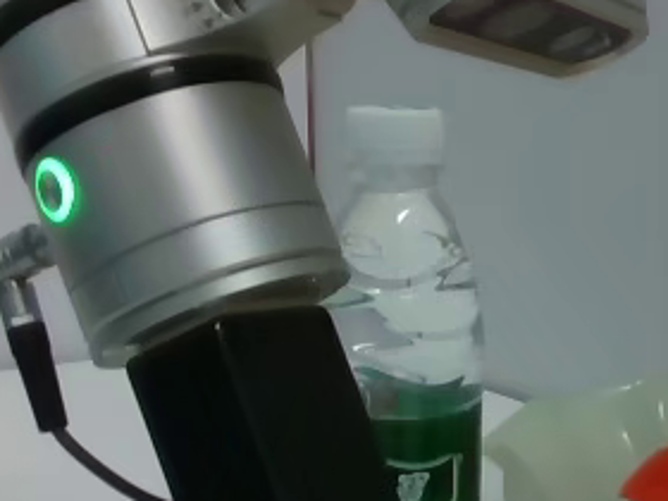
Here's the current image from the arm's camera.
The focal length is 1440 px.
Prompt: Which sits further from the lens, the surface at (406, 234) or the surface at (485, 70)?
Response: surface at (485, 70)

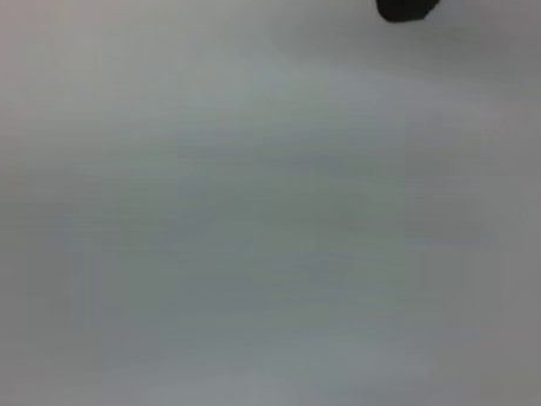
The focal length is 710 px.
Prompt: Which sits further from the lens, the surface at (115, 382) or the surface at (225, 88)?
Response: surface at (225, 88)

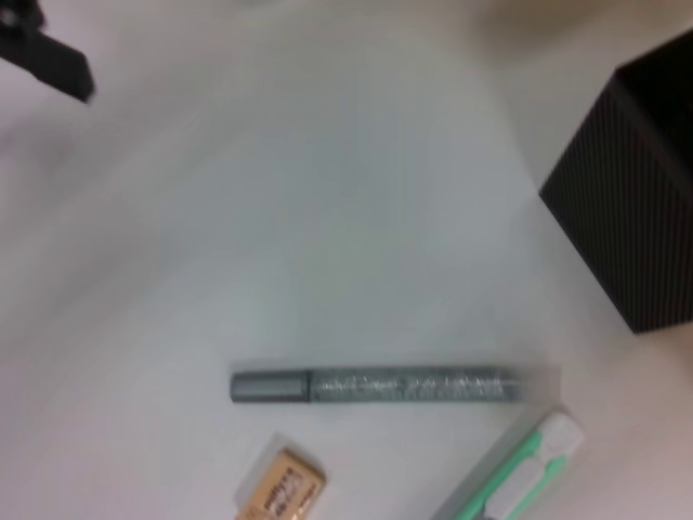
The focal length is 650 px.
Prompt: Which sits further from the lens, the glue stick seen at (380, 386) or the pen holder seen at (639, 228)?
Response: glue stick

